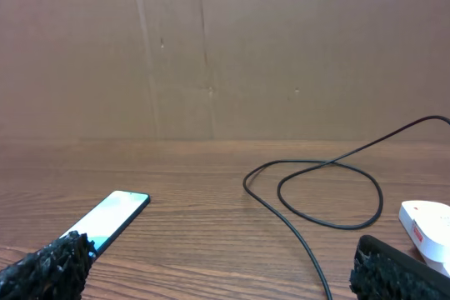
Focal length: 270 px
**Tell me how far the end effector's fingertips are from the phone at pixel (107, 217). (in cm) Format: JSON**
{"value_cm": 36.1}

